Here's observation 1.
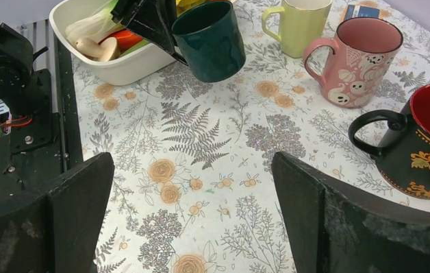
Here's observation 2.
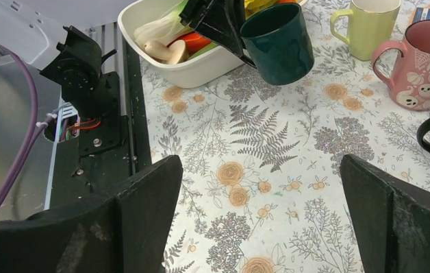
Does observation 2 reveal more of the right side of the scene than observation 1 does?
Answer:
no
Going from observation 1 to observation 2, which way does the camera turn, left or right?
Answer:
left
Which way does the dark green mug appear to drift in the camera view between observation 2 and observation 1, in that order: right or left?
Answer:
left
